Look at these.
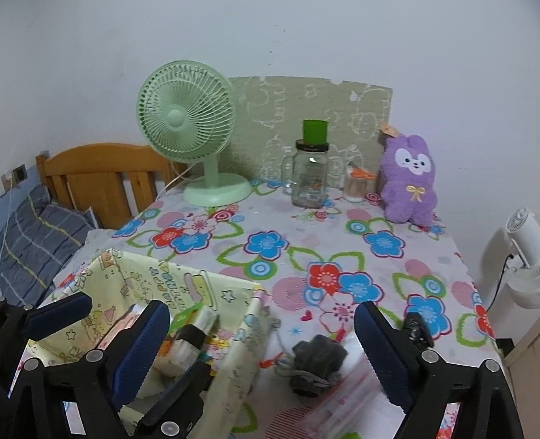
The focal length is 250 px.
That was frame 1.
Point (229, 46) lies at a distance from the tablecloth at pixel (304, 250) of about 0.537 m.
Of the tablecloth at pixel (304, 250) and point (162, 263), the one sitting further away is the tablecloth at pixel (304, 250).
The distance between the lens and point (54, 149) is 0.836 m.
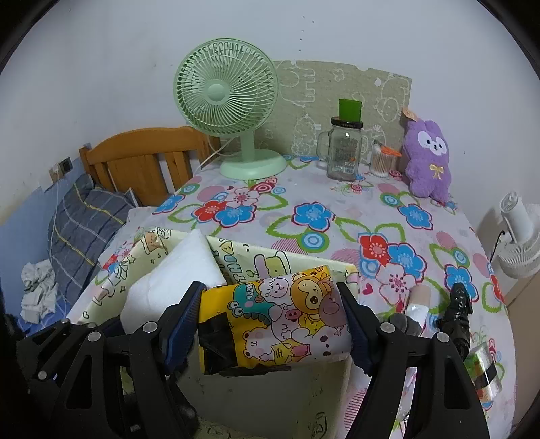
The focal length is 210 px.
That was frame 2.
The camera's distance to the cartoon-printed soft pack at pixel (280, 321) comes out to 0.093 m.
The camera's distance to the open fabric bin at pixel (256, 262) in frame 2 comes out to 0.165 m.
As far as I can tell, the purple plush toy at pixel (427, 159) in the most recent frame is 0.359 m from the camera.
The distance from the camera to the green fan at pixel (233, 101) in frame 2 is 0.324 m.
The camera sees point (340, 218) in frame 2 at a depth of 0.346 m.
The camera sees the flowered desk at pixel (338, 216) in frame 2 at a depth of 0.350 m.
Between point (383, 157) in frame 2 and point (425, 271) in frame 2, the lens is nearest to point (425, 271) in frame 2.
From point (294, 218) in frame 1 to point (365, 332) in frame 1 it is 0.414 m.
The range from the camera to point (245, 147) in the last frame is 0.486 m.
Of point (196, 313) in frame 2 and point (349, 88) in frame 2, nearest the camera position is point (196, 313) in frame 2.
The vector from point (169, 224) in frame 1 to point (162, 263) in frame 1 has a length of 0.275 m.
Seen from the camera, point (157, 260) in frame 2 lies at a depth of 0.192 m.
